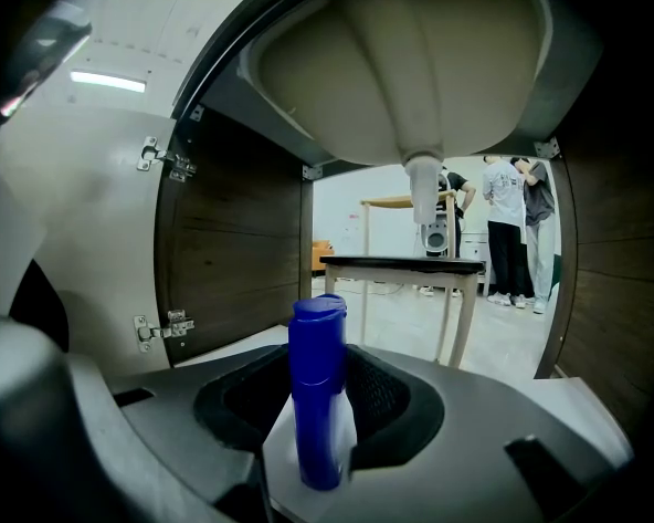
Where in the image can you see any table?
[404, 267]
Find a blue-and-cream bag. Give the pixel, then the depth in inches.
The camera can't see the blue-and-cream bag from here.
